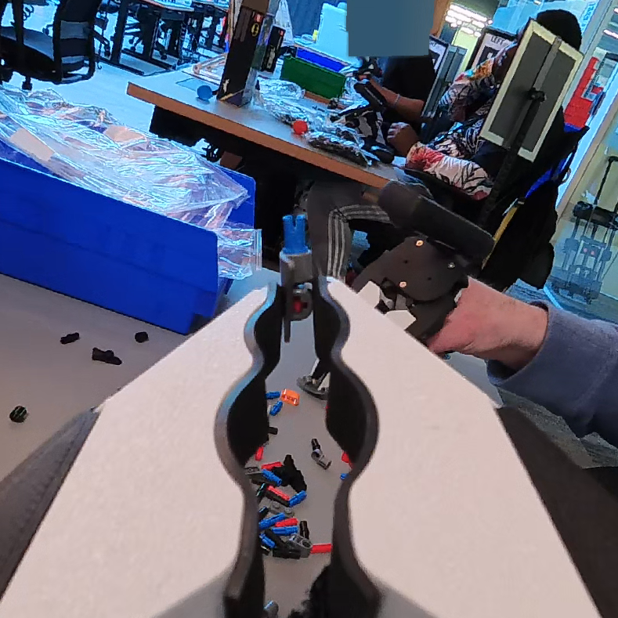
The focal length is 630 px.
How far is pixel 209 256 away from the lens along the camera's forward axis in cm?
50.8

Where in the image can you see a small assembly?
(294, 256)

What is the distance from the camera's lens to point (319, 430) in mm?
489

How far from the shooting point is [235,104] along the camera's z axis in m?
1.925

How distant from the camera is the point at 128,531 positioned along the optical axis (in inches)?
2.88

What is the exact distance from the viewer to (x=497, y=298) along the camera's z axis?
21.93 inches

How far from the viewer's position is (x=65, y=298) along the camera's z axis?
1.769ft

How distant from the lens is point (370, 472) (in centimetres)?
8.2
